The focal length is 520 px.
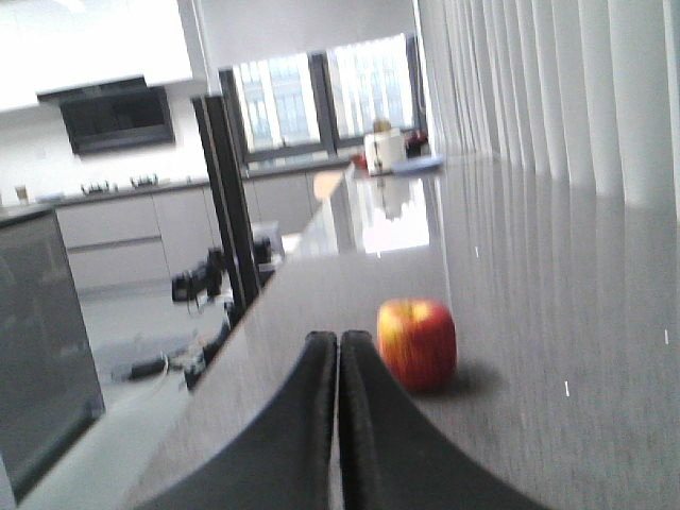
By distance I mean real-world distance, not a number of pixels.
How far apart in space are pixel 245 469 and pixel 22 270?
7.416 feet

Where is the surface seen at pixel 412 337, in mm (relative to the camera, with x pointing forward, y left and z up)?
(421, -58, -80)

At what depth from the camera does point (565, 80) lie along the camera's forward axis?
4.130 ft

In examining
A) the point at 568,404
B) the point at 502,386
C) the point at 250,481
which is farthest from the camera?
the point at 502,386

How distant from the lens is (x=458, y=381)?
17.42 inches

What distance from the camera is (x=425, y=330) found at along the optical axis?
16.67 inches

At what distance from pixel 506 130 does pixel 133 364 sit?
2.304 meters

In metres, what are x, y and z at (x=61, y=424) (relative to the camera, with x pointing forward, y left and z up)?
(2.127, 1.124, -0.754)

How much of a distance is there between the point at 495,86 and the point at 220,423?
1.866m

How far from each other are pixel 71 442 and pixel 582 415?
2.323 m

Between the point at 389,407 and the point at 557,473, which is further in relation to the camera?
the point at 557,473

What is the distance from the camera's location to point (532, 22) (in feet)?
4.869

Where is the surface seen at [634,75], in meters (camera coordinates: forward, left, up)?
(0.917, -0.510, 0.281)

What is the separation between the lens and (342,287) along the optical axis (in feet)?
2.565

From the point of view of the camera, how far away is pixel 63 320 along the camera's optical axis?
2.199 metres

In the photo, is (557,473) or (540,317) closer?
(557,473)

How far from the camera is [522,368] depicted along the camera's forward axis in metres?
0.449

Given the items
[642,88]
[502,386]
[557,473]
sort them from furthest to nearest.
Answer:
[642,88]
[502,386]
[557,473]

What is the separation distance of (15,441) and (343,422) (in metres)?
2.214

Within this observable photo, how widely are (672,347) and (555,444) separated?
0.583 feet

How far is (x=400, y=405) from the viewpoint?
0.294 feet

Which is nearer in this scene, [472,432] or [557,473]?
[557,473]

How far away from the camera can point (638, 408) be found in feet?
1.210
